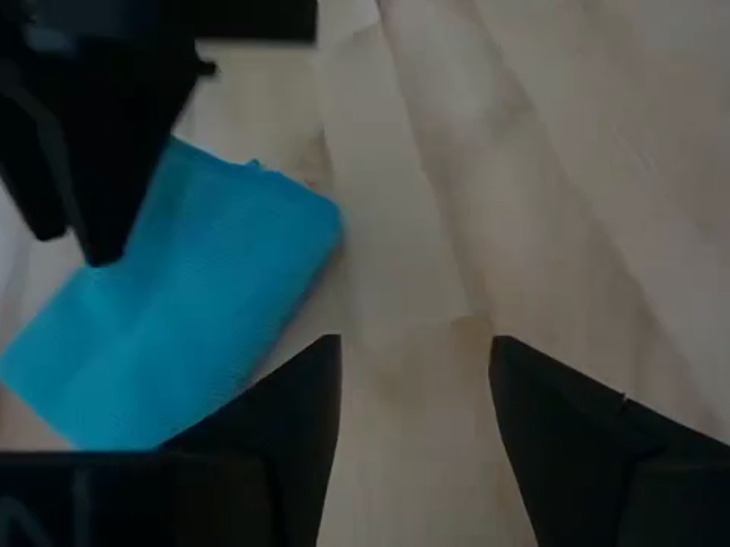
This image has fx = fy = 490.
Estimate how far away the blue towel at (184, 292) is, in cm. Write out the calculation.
Actual span ≈ 12.5 cm
Edge pixels: (68, 438), (279, 174)
Span in the image = sqrt((279 - 68)^2 + (438 - 174)^2) = 338 px
Distance from the camera = focal length * actual span / span in the image = 490 * 12.5 / 338 = 18.1 cm
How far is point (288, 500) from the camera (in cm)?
6.5
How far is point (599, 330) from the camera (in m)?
0.148
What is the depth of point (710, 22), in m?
0.184
